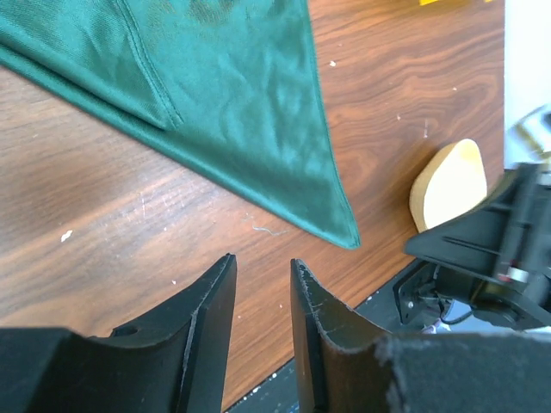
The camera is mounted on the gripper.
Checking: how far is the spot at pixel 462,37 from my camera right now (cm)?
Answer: 45.5 cm.
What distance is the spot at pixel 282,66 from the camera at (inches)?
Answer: 11.7 in.
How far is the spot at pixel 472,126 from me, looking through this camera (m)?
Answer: 0.512 m.
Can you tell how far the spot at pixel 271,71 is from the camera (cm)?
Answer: 29.3 cm.
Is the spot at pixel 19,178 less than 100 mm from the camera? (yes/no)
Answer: No.
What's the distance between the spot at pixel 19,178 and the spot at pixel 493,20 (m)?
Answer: 0.617 m.
